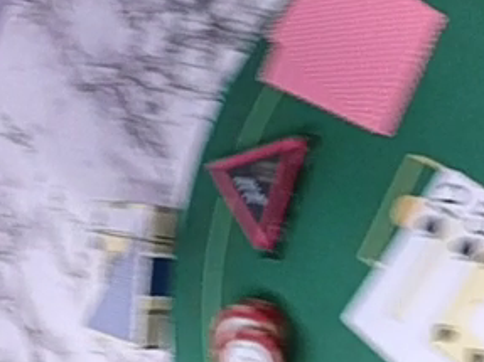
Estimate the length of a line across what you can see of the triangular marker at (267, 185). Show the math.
True size ≈ 4.4 cm
Edges: (255, 148), (281, 225)
Apparent size = √((281 − 255)² + (225 − 148)²) = 81 px
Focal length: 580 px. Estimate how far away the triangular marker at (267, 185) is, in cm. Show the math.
Distance from the camera = focal length × true size ÷ apparent size = 580 × 4.4 ÷ 81 = 31.5 cm
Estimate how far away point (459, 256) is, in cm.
24.9
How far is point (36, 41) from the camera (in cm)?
51.7
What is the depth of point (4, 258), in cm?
48.7
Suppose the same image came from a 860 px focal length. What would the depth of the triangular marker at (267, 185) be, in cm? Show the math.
Distance from the camera = focal length × true size ÷ apparent size = 860 × 4.4 ÷ 81 = 46.7 cm
